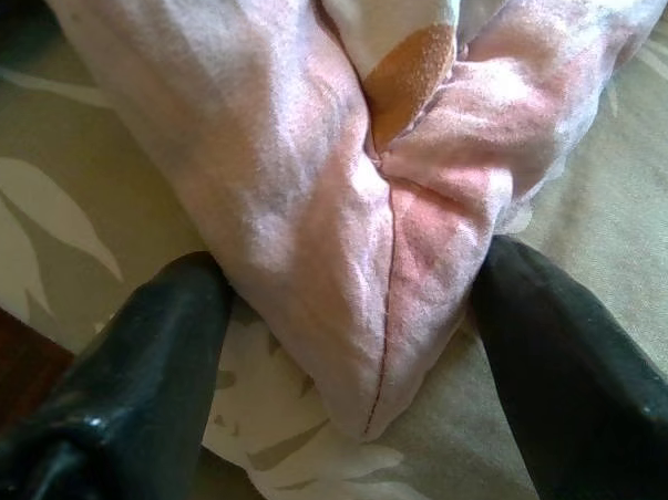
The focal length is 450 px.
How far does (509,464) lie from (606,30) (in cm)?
9.7

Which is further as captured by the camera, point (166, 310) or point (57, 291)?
point (57, 291)

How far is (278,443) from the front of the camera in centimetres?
10.9

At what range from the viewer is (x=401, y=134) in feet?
0.277

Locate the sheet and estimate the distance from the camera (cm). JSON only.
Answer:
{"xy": [606, 157], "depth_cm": 11.2}

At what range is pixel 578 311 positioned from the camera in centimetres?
6.8

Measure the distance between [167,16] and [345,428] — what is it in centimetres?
8.3

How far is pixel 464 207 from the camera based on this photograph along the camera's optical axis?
0.085 m

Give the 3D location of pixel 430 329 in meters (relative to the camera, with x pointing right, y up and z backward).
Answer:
(0.018, -0.015, -0.086)

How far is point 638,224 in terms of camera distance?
4.13 inches

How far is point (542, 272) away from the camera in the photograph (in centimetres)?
8.0

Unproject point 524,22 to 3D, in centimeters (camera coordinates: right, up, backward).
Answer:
(3.7, 4.4, -8.6)

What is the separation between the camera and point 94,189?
94mm

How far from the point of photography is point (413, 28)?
76 millimetres

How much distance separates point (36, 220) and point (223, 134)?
6.3 centimetres

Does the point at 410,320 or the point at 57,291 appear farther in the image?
the point at 57,291

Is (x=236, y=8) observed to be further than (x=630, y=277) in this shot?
No

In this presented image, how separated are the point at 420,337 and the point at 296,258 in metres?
0.029
